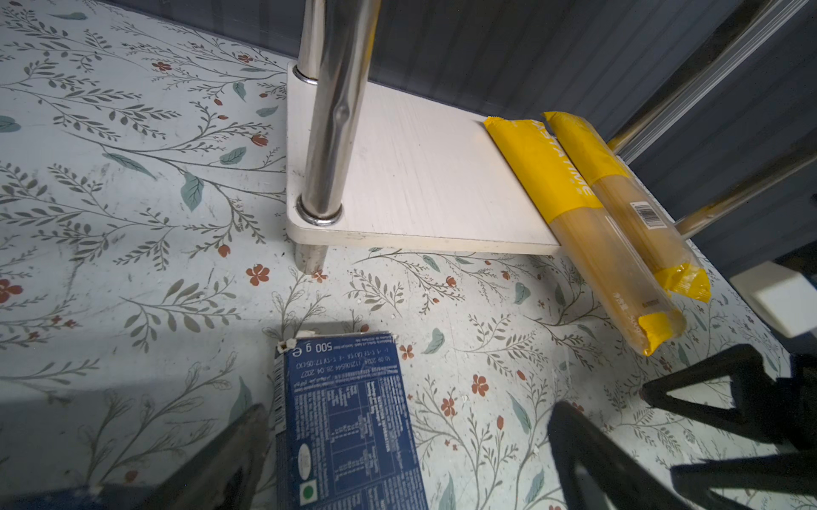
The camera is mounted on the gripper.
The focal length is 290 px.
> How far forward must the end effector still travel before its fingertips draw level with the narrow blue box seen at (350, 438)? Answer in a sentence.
Depth-wise, along the approach, the narrow blue box seen at (350, 438) lies in front of the fingers by 0.035 m.
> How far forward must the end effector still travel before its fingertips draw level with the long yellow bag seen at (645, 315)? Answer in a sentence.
Depth-wise, along the approach, the long yellow bag seen at (645, 315) lies in front of the fingers by 0.118 m.
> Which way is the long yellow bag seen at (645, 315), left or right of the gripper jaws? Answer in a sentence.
Horizontally, the long yellow bag seen at (645, 315) is offset from the gripper to the right.
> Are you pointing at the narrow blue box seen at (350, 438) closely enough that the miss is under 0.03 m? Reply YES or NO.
NO.
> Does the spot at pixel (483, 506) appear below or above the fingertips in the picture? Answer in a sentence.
The spot at pixel (483, 506) appears below the fingertips in the picture.
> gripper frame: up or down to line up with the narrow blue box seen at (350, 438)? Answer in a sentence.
To aim directly at the narrow blue box seen at (350, 438), the end effector must shift, in its own frame, down.
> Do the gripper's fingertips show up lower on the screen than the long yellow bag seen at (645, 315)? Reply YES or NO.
YES.
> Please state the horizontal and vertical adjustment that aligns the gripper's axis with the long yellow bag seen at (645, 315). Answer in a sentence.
To center the long yellow bag seen at (645, 315) on the tool axis, the gripper moves 0.187 m to the right and 0.054 m down.
